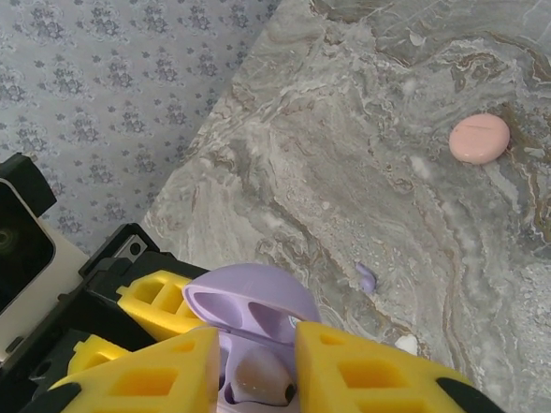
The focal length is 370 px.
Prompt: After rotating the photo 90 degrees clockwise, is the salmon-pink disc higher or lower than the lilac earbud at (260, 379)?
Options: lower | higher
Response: lower

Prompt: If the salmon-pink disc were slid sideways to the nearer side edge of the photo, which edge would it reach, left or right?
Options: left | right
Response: right

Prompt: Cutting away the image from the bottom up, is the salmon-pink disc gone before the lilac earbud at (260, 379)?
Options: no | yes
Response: no

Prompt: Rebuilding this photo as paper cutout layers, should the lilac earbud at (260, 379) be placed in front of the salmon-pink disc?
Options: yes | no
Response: yes

